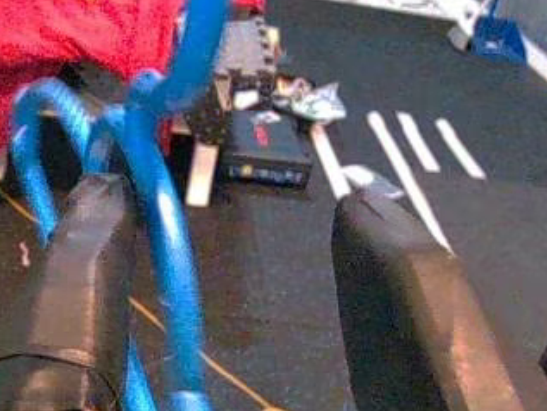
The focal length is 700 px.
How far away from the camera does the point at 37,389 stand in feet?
0.21

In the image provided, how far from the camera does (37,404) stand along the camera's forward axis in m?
0.06

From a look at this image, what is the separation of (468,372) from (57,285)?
42 mm

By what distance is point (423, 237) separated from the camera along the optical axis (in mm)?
88

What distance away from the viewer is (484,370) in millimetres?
74

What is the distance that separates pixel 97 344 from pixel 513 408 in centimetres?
4.0

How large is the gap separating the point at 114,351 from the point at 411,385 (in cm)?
3.1

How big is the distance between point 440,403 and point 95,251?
0.04m

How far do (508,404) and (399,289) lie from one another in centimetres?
1.5

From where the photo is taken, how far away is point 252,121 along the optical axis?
1675 millimetres

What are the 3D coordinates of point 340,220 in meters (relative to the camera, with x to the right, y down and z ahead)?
(0.009, 0.002, 0.102)

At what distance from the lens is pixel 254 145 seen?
1.59 meters

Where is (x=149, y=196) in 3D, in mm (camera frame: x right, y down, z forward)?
(-22, -2, 120)

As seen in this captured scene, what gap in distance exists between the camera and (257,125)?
1664 mm

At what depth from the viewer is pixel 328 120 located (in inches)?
72.79

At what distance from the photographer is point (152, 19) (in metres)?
1.17

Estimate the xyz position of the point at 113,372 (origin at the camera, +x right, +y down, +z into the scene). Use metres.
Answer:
(-0.016, 0.017, 0.071)
